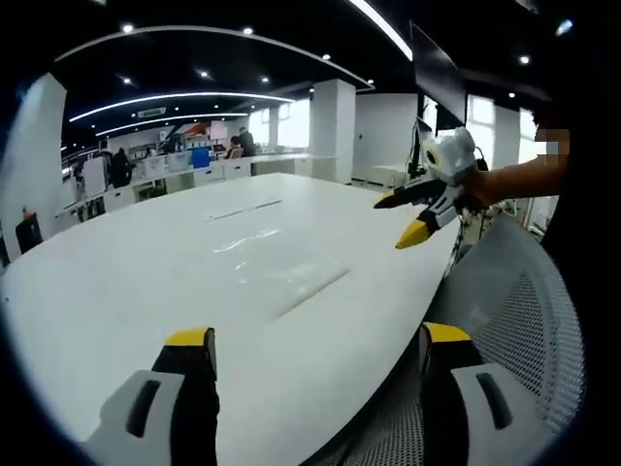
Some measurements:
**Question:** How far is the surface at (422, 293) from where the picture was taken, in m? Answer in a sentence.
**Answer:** The range from the camera to the surface at (422, 293) is 0.30 m.

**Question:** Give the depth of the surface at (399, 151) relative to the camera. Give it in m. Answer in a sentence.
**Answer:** The camera depth at the surface at (399, 151) is 4.27 m.

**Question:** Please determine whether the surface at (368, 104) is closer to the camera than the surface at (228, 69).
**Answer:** no

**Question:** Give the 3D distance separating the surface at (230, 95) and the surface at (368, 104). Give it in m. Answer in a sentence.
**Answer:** The surface at (230, 95) and the surface at (368, 104) sit about 3.79 m from each other.

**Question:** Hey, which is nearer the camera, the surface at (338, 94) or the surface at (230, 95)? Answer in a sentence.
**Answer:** Of the surface at (338, 94) and the surface at (230, 95), the camera is closer to the surface at (338, 94).

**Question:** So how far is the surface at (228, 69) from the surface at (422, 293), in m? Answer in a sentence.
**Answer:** Going straight from the surface at (228, 69) to the surface at (422, 293) covers 5.47 m.

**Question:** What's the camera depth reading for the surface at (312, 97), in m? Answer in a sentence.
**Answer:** Looking through the camera, the surface at (312, 97) is about 4.36 m away.

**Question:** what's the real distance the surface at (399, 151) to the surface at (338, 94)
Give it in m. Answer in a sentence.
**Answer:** The estimated distance from the surface at (338, 94) to the surface at (399, 151) is 1.93 m.

